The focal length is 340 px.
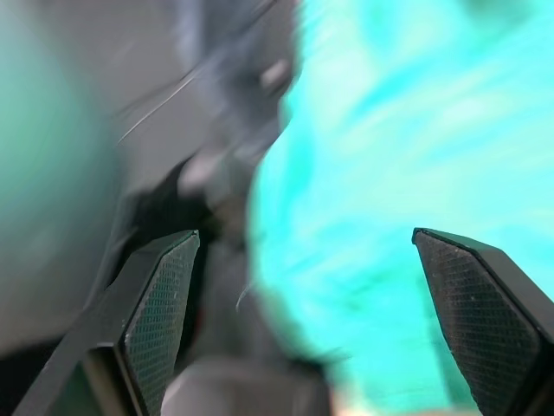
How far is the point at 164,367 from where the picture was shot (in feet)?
0.246

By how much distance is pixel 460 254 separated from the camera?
81 millimetres

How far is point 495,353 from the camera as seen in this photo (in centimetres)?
7.0

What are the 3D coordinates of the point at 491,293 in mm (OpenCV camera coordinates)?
(45, 17, 69)

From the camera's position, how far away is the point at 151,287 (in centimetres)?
7.0

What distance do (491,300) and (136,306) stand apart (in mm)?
71

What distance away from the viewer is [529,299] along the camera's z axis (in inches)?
2.56

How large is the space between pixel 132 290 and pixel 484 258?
7.5 cm

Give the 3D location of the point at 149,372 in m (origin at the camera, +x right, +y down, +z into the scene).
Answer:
(-0.024, 0.033, 0.067)

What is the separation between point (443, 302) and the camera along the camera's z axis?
0.297 feet

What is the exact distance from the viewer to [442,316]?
9.1cm

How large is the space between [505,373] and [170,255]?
75mm

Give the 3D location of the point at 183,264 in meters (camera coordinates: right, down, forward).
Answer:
(-0.024, 0.015, 0.093)

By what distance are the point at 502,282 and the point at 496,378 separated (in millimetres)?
21

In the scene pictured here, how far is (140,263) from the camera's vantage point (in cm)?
7.7

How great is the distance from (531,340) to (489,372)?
0.054 feet

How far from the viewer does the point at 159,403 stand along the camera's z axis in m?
0.076
